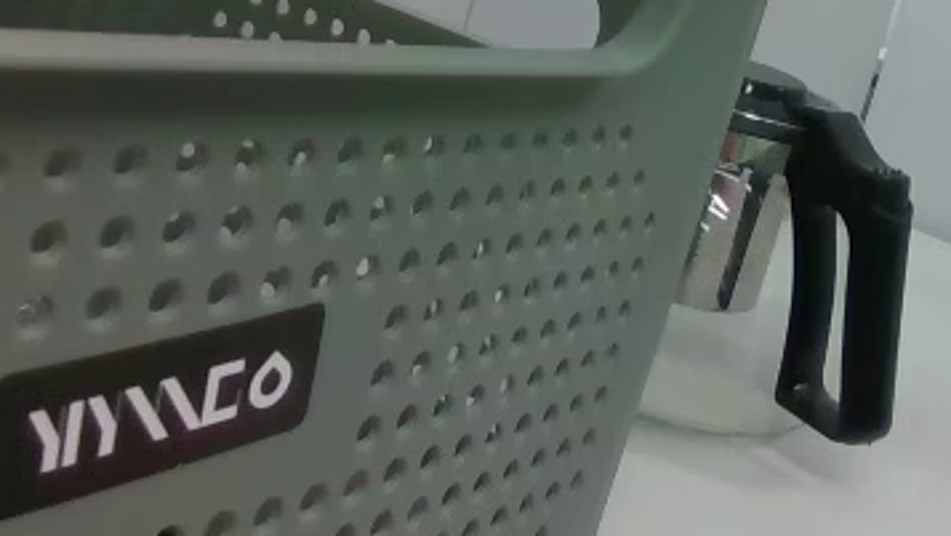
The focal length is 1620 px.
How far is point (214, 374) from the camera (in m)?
0.246
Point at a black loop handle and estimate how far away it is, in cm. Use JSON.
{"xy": [837, 172], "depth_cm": 53.3}
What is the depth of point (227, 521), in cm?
25.9
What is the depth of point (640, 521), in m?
0.488
